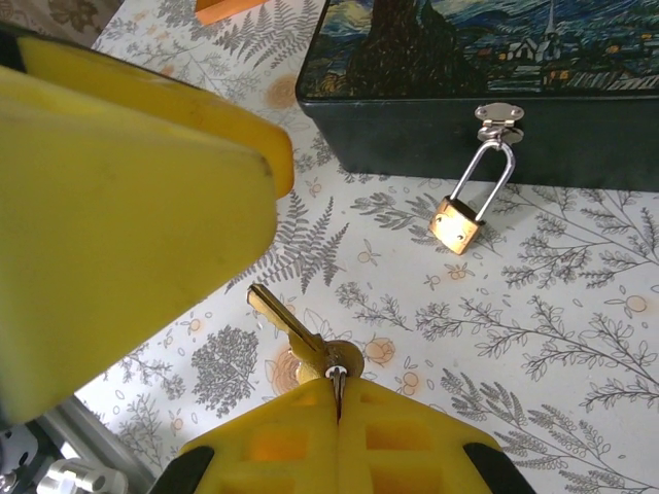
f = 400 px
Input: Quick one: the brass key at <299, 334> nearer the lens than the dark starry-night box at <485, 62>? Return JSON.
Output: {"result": true}
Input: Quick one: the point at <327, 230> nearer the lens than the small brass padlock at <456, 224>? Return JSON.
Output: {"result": false}
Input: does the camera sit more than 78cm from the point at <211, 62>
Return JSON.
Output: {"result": false}
